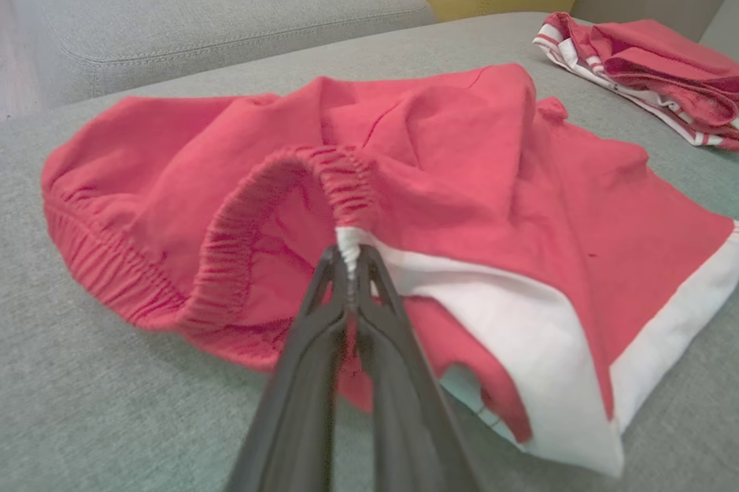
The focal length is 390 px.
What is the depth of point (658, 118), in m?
0.29
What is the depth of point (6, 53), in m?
1.08
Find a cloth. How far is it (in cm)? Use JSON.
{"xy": [637, 58], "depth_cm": 28.2}
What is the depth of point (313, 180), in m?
0.11
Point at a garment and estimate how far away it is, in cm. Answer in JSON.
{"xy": [242, 203], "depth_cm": 10.9}
